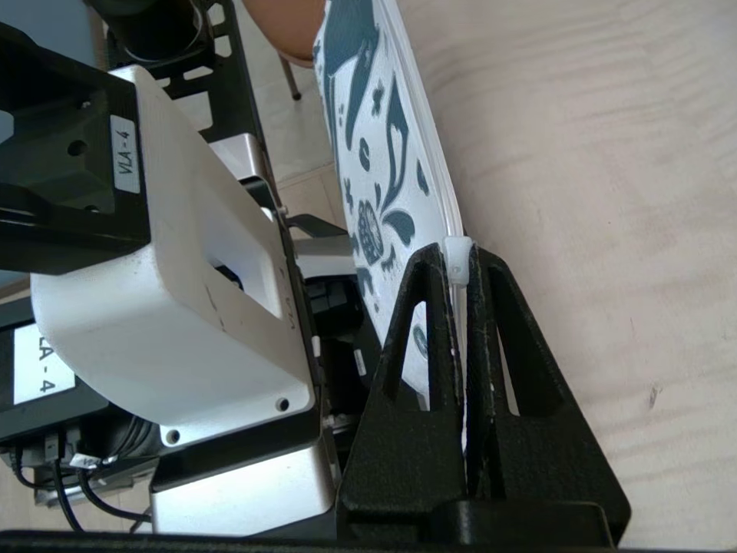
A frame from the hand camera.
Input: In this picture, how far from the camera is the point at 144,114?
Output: 26 cm
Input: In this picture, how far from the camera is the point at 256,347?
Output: 33 cm
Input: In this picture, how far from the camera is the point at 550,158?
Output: 28 cm
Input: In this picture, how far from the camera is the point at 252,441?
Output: 44 cm
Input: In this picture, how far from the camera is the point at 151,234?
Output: 23 cm
